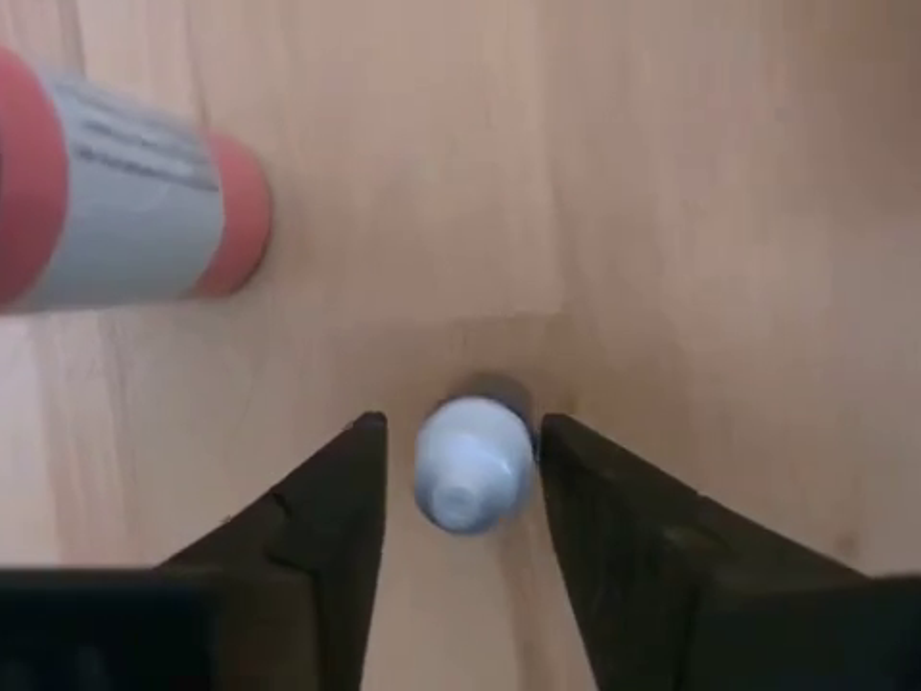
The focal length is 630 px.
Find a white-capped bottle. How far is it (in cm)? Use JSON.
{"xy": [474, 463], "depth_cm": 8.7}
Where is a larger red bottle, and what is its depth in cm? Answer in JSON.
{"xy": [33, 183], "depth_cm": 7.4}
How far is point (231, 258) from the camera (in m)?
0.119
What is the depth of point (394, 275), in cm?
12.4
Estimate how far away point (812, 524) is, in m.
0.112
